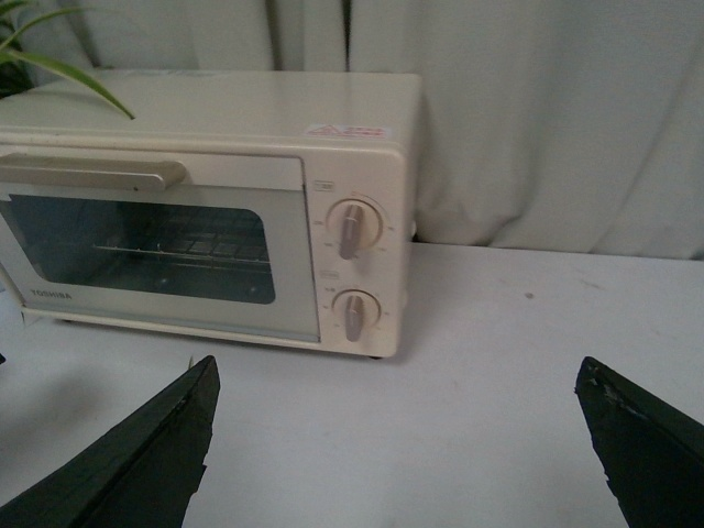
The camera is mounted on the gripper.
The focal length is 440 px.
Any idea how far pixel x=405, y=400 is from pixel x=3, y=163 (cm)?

around 33.2 centimetres

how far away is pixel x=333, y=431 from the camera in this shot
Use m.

around 0.335 metres

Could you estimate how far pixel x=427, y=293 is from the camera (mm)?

around 471 millimetres

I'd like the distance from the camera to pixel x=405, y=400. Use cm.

around 35.8 centimetres

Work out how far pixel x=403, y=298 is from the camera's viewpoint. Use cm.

around 34.0 centimetres

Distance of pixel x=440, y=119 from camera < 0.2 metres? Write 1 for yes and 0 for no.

0

